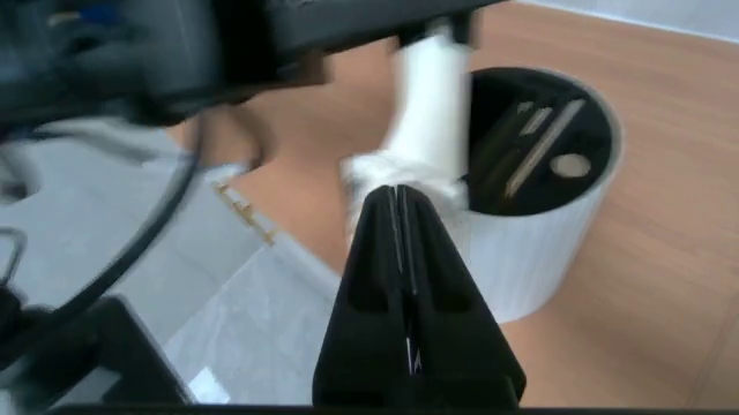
Between the point at x=574, y=293 and the point at x=306, y=354, which is nearer the lens?
Answer:
The point at x=574, y=293 is nearer.
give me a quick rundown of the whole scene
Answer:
Black gripper fingers point into the view over a brown wood-look surface, with a white round-sided object with a dark top just beyond them. Something white and blurry, like cloth or paper, sits against that object, and dark hardware with a cable fills the upper left. A grey tiled surface shows at the lower left.
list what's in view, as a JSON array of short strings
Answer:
["black gripper fingers", "white round-sided object with a dark top", "white cloth or paper-like item", "brown wood-look surface", "grey tiled surface", "black robot or gripper hardware", "dark cable"]
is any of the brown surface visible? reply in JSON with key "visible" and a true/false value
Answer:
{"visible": true}
Along the viewing direction, how far away is the point at x=547, y=146?
Answer:
27.3 cm.
How far away from the viewer does the point at x=278, y=384 sit?
Answer:
Approximately 124.4 cm.
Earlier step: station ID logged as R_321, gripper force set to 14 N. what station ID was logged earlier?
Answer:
R_321
